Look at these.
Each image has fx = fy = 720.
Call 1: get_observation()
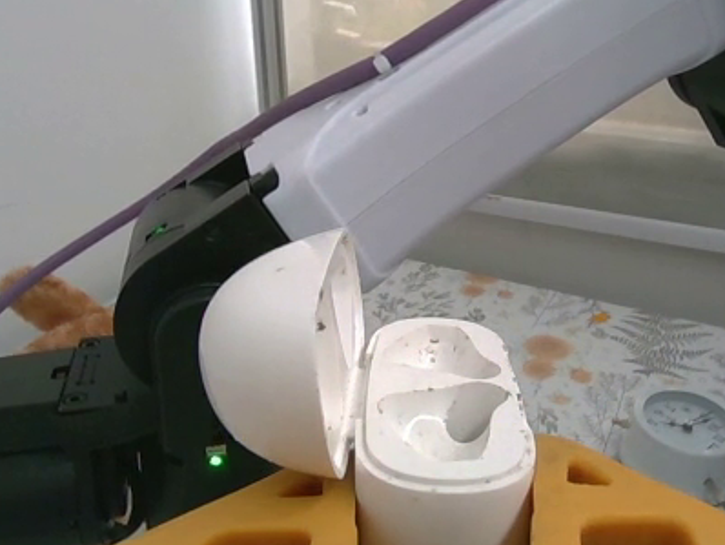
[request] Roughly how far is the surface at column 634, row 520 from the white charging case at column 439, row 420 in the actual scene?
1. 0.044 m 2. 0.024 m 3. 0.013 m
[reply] 2
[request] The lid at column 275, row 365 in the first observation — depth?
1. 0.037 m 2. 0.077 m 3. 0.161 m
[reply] 2
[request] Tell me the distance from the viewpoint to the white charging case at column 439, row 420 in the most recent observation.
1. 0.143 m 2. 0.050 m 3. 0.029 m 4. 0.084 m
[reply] 4
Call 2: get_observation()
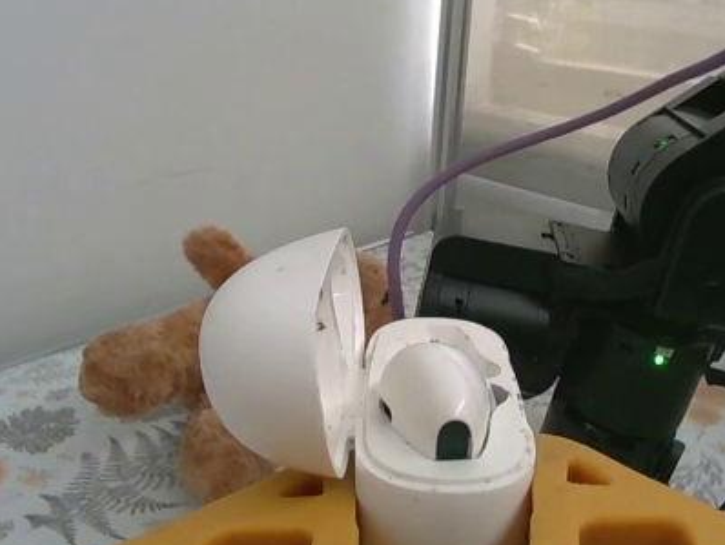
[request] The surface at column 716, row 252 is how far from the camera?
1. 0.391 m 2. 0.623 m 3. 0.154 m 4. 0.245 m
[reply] 4
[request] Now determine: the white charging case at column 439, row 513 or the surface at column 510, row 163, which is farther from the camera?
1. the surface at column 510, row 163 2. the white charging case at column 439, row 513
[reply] 1
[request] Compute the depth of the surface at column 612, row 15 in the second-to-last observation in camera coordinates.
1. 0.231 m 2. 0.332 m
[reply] 1
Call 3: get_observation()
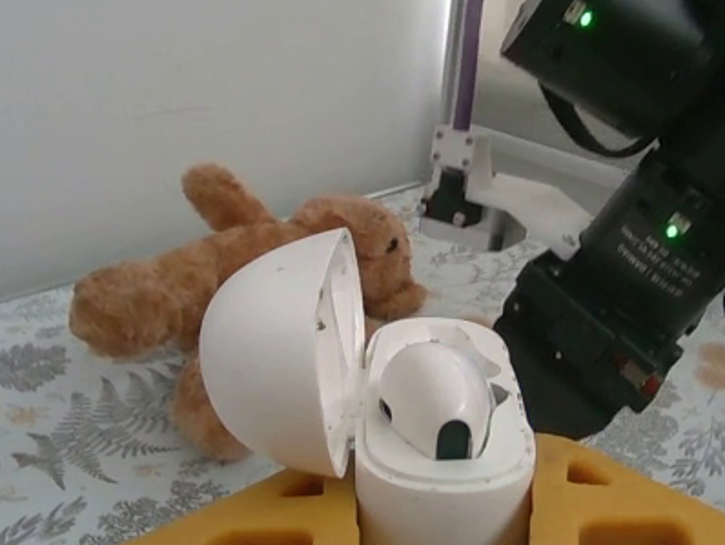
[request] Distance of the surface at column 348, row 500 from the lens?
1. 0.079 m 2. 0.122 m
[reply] 1
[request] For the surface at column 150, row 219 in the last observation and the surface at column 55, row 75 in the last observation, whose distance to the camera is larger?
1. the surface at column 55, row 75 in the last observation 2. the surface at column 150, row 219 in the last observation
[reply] 2
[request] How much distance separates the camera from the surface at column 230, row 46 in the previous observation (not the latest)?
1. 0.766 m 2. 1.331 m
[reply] 1
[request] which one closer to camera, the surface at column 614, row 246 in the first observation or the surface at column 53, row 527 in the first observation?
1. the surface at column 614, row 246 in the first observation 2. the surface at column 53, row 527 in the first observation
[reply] 2
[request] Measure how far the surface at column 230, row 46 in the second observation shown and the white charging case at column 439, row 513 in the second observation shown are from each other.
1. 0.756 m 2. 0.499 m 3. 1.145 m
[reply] 1
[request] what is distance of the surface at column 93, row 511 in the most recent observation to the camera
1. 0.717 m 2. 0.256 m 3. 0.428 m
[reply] 3
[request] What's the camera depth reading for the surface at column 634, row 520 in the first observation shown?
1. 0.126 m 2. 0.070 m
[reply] 2
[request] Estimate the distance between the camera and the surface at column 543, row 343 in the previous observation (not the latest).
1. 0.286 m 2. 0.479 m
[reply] 1
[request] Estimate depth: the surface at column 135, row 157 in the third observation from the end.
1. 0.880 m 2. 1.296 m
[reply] 1
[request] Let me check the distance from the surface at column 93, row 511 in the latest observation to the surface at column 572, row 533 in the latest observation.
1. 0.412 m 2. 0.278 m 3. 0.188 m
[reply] 1
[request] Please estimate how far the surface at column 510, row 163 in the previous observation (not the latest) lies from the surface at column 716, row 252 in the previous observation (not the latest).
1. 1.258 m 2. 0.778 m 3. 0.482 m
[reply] 2
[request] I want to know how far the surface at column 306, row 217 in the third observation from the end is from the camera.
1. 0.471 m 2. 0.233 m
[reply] 2
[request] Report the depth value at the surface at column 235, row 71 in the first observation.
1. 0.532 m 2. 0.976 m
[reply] 2
